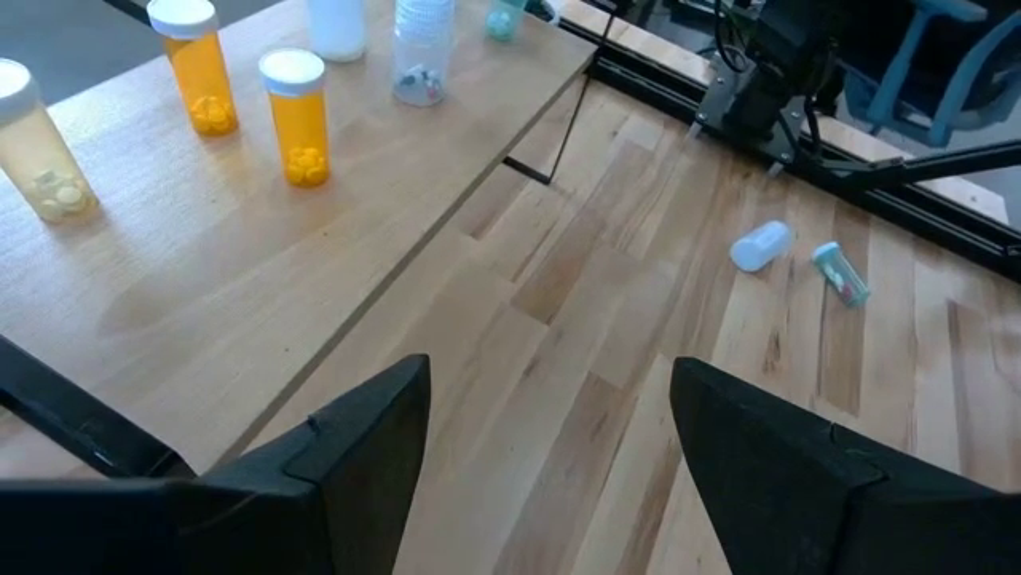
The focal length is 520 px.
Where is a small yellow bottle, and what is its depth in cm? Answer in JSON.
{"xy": [292, 69], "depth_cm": 21.7}
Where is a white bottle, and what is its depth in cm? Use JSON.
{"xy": [339, 24], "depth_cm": 31.3}
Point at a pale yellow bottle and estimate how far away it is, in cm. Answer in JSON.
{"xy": [40, 168], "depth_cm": 20.2}
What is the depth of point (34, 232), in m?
0.21
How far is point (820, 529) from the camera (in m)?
0.07
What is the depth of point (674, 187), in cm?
56.3
